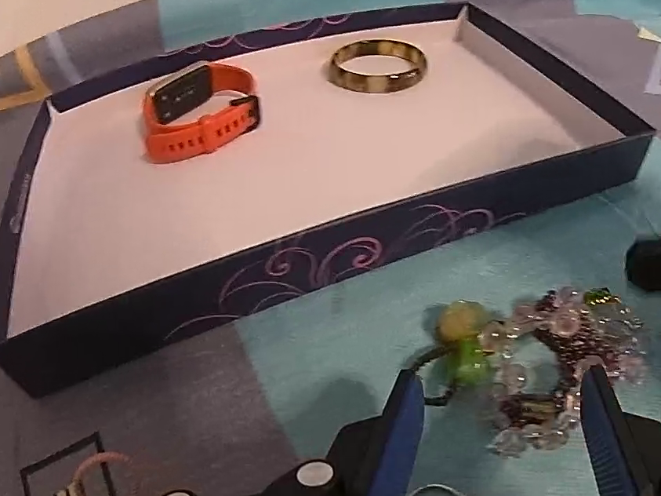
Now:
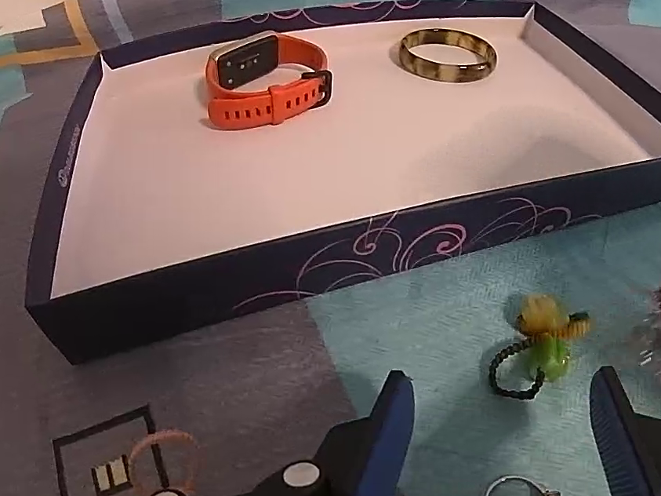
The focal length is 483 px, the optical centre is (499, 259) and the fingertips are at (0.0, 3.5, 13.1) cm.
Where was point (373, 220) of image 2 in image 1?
[282, 241]
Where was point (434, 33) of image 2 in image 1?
[365, 45]
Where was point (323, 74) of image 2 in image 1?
[251, 98]
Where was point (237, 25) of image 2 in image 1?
[174, 58]
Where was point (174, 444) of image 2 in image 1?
[121, 467]
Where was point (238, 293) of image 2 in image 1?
[171, 321]
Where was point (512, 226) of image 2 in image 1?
[430, 233]
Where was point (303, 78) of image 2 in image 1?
[232, 105]
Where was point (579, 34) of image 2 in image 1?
[511, 30]
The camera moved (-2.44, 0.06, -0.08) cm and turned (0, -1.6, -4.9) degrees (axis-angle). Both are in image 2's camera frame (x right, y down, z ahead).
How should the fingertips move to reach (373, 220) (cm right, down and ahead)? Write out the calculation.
Same point in image 1: (282, 241)
Lens distortion: too large to triangulate
Depth ~ 13.9 cm
Right of the camera = (x - centre x) * depth / focal length = (373 - 499) * 13.9 / 483 = -3.6 cm
Down from the camera = (y - centre y) * depth / focal length = (220 - 259) * 13.9 / 483 = -1.1 cm
From the fingertips = (right, down, depth) - fingertips = (-3.6, -1.1, 13.9) - (0.0, 3.5, 13.1) = (-3.6, -4.6, 0.8) cm
Would the fingertips close on that exact spot? no
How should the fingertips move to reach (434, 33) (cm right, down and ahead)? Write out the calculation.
Same point in image 1: (365, 45)
Lens distortion: too large to triangulate
Depth ~ 29.0 cm
Right of the camera ~ -4.3 cm
Down from the camera ~ -14.8 cm
From the fingertips = (right, down, depth) - fingertips = (-4.3, -14.8, 29.0) - (0.0, 3.5, 13.1) = (-4.3, -18.3, 15.9) cm
Would the fingertips close on that exact spot? no
